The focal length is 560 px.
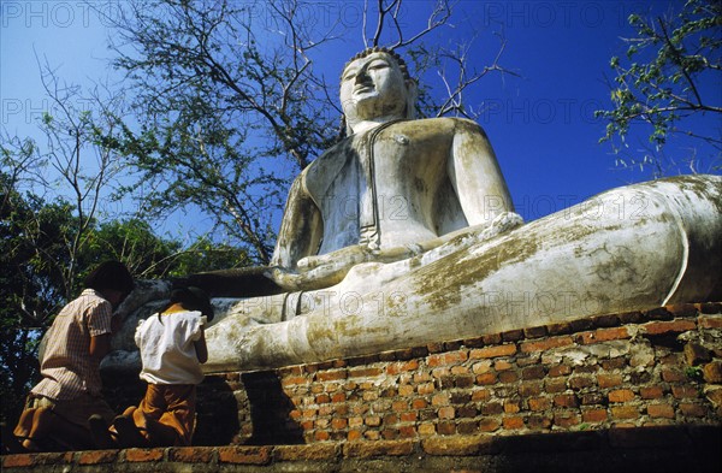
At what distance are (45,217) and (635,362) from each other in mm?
10827

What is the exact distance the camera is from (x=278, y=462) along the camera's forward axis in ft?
7.02

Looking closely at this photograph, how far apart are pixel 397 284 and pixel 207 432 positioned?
1.49m

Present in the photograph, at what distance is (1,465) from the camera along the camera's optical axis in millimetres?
2740

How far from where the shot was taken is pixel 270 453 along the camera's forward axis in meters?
2.17

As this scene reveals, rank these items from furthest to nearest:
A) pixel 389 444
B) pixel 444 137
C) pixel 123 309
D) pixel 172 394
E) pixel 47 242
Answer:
1. pixel 47 242
2. pixel 444 137
3. pixel 123 309
4. pixel 172 394
5. pixel 389 444

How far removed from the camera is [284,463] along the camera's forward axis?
6.97 feet

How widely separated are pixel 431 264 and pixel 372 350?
2.07 feet

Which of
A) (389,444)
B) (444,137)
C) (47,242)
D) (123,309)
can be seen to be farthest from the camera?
(47,242)

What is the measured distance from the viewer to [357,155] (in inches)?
210

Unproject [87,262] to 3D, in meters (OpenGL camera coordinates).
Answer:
(-5.74, -0.55, -11.78)

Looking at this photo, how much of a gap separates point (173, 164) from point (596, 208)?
9.78 meters

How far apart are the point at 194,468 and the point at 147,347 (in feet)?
3.18

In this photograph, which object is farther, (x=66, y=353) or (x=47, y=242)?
(x=47, y=242)

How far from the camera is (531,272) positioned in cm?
284

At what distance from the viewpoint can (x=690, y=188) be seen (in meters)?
2.78

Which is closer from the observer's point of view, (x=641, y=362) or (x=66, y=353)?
(x=641, y=362)

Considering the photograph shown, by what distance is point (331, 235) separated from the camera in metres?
5.27

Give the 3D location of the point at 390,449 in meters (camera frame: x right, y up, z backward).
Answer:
(0.11, -0.78, -2.05)

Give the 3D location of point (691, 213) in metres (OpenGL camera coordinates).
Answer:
(1.57, 0.11, -2.67)

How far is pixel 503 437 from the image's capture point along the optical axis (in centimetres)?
186

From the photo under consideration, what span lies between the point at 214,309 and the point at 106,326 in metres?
1.05
